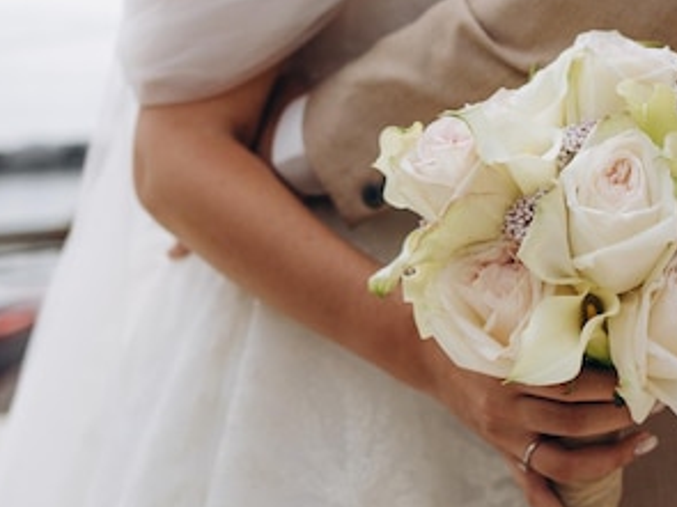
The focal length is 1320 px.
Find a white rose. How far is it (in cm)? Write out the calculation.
Position in the image: (496, 315)
Edges: (411, 271), (581, 359)
Size in the image = sqrt((581 - 411)^2 + (359 - 271)^2) = 191 px
Physical size: about 9.5 cm
Distance from the camera = focal length * physical size / size in the image = 1320 * 9.5 / 191 = 65.7 cm
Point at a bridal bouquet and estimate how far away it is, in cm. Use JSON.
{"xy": [590, 260], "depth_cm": 62.7}
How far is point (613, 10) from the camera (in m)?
0.78
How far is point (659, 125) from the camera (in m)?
0.65
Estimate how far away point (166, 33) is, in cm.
88.9
